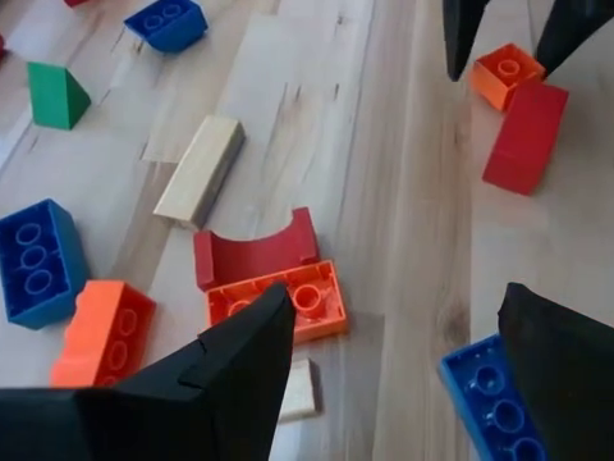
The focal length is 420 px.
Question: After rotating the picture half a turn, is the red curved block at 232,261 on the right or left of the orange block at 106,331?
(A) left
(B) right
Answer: A

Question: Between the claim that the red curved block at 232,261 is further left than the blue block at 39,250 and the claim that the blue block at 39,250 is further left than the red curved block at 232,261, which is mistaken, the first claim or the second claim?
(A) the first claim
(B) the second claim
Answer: A

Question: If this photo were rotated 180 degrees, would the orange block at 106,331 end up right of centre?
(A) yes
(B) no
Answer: A

